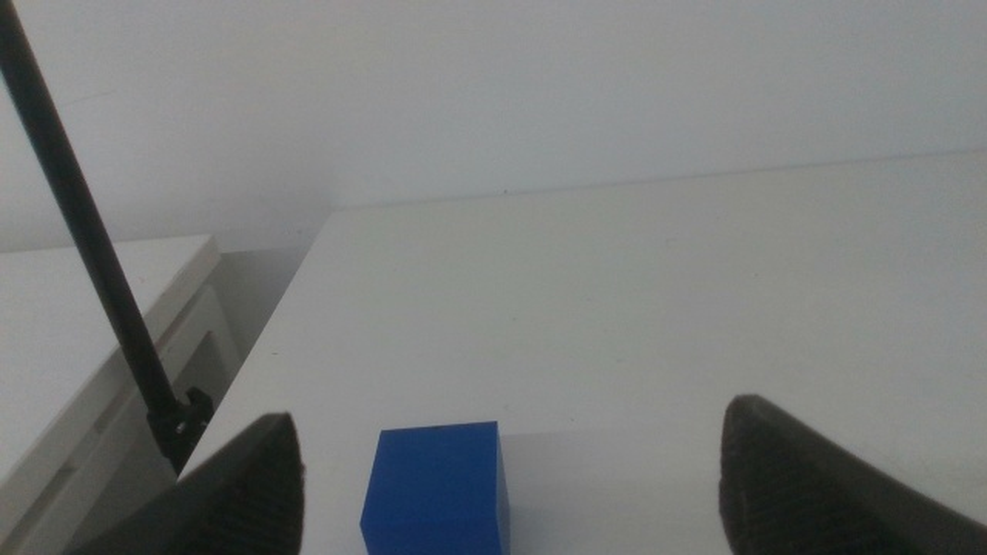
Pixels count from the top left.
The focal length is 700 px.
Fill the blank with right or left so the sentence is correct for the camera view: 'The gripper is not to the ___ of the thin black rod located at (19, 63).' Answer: Left
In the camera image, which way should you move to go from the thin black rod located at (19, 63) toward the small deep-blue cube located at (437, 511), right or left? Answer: Right
